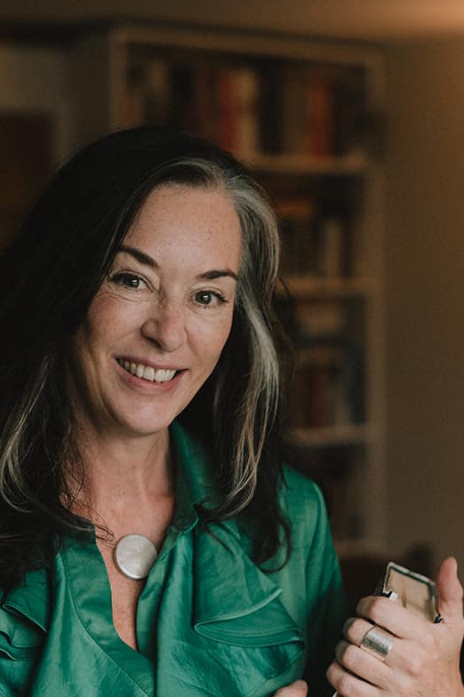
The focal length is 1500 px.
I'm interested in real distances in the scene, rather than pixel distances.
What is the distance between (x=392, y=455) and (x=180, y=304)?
4.73 m

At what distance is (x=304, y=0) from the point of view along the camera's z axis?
494 centimetres

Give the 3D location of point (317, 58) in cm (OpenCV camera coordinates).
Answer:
(33, -111, 587)

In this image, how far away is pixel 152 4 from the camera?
16.4ft

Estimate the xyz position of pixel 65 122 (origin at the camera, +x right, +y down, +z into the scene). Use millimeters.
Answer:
(-608, -822, 5535)

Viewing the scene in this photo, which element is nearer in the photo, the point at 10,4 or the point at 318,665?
the point at 318,665

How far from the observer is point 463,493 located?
5813mm

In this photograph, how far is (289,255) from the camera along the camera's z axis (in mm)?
5861

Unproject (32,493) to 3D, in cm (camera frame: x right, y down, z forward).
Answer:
(-19, 14, 142)

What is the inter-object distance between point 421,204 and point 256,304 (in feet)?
14.5

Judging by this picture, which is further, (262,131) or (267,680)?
(262,131)

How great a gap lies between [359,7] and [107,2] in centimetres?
85

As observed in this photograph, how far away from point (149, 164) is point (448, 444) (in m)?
4.57

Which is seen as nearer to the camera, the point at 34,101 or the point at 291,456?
the point at 291,456

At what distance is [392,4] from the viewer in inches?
199

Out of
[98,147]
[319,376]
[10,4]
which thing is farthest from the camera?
[319,376]

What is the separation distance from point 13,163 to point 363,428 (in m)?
1.78

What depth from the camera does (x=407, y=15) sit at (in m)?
5.28

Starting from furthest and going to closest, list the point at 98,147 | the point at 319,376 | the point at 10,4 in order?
the point at 319,376 > the point at 10,4 > the point at 98,147

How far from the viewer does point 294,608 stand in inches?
62.2

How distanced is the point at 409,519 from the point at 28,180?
79.8 inches

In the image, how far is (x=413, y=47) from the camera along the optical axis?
5.96 meters

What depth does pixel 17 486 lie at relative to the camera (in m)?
1.41
